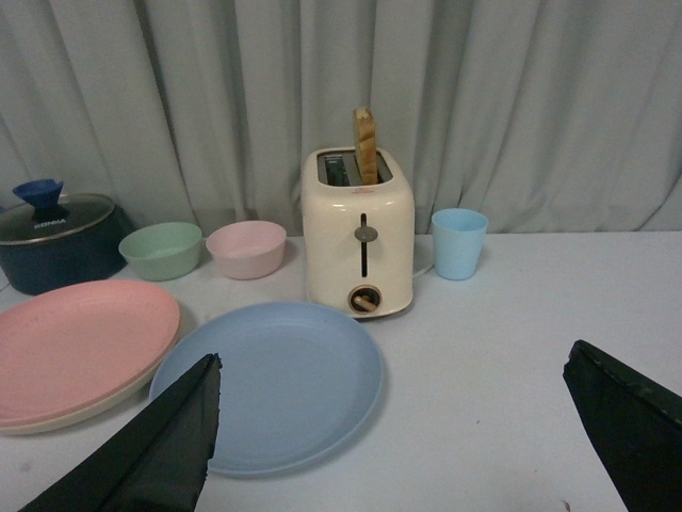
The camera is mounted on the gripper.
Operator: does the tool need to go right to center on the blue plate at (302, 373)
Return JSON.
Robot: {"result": false}
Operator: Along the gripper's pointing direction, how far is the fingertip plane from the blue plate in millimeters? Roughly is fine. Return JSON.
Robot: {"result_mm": 249}
